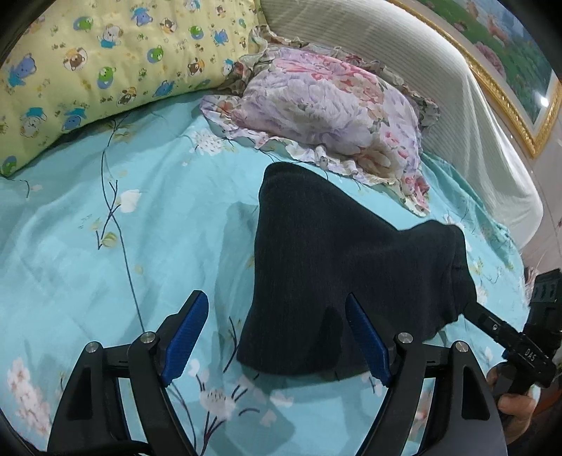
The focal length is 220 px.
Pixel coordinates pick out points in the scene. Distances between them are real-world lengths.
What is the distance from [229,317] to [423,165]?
0.533 m

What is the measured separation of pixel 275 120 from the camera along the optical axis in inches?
12.01

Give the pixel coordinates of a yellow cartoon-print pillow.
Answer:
[98,66]

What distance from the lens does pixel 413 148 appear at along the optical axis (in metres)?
0.344

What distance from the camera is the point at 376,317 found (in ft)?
0.278

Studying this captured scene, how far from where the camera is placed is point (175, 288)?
0.147 m

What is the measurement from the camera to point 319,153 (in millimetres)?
319

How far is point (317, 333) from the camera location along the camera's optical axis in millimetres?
110

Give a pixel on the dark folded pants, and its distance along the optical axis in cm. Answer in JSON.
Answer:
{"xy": [337, 266], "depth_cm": 14.4}

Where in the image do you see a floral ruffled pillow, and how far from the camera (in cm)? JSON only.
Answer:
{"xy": [334, 116], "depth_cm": 30.3}

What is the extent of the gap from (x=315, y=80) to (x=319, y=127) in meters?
0.095

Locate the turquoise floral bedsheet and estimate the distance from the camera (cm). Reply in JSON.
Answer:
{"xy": [105, 266], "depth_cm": 12.8}

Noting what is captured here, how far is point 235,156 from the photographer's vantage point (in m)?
0.262

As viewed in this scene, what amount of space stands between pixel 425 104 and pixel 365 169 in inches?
10.17

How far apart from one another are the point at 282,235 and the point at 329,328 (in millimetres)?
64

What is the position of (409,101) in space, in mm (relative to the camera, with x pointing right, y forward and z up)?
(286, 333, 289)

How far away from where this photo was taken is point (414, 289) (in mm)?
144

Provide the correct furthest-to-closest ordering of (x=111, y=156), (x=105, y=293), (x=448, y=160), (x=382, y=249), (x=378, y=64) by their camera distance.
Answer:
(x=448, y=160) → (x=378, y=64) → (x=111, y=156) → (x=382, y=249) → (x=105, y=293)

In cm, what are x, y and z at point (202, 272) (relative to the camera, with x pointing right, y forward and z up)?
(-5.9, 16.3, -2.9)

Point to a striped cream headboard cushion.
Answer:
[456,105]

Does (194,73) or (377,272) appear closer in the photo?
(377,272)

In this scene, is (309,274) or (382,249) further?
(382,249)
